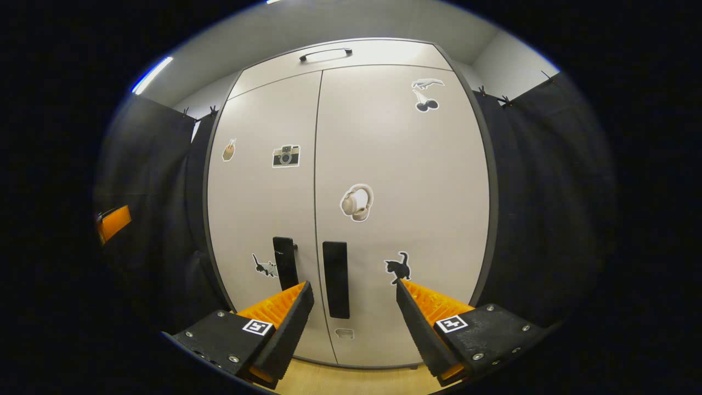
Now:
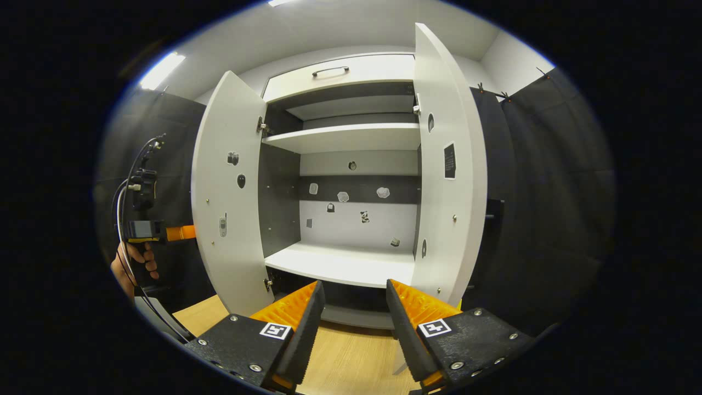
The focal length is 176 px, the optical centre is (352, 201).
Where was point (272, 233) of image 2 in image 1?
hidden
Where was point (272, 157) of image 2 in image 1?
hidden
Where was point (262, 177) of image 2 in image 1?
hidden
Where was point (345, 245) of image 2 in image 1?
hidden
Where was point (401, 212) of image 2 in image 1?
hidden
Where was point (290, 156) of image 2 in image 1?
hidden
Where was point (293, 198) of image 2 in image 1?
hidden
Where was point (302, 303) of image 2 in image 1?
on the gripper
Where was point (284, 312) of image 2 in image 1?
on the gripper
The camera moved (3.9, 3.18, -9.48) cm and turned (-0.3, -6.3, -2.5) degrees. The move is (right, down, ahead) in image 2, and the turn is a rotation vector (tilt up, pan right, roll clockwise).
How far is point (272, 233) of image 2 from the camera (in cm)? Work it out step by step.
In image 1: hidden, so can't triangulate
Depth ≈ 51.1 cm
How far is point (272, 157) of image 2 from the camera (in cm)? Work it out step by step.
In image 1: hidden, so can't triangulate
Depth ≈ 48.8 cm
